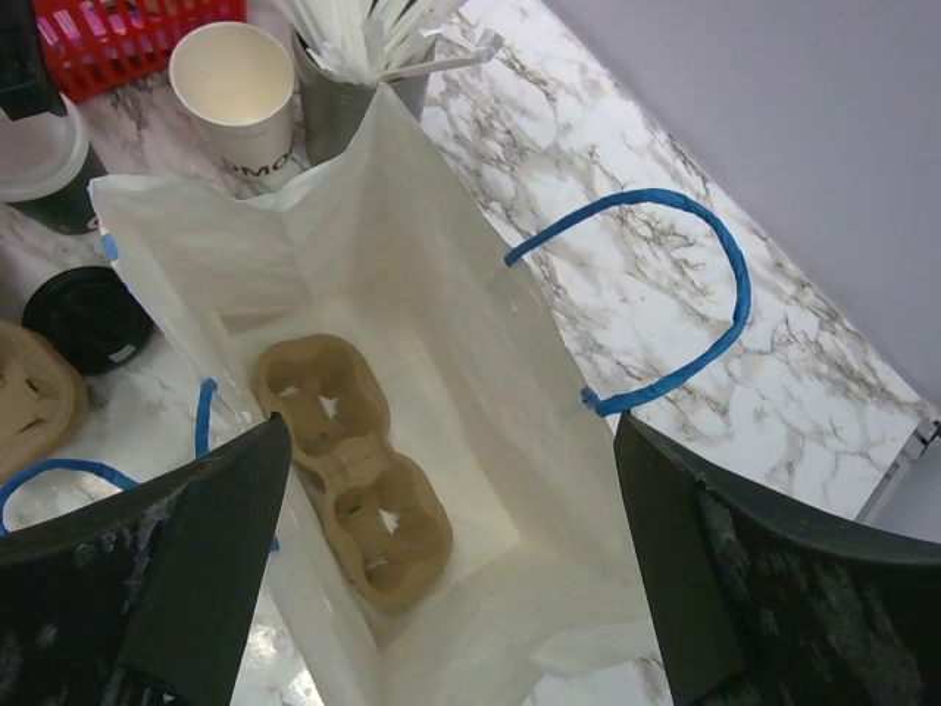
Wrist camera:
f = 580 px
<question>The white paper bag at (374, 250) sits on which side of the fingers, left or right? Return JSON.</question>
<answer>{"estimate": "left"}</answer>
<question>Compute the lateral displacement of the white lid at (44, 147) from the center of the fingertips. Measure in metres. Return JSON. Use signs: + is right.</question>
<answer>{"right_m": -0.281}</answer>
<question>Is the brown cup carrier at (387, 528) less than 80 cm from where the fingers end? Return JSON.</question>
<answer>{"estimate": true}</answer>
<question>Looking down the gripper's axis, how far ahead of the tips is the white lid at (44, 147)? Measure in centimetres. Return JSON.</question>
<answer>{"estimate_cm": 27.6}</answer>
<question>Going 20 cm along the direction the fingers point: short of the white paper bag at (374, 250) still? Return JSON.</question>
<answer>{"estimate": true}</answer>
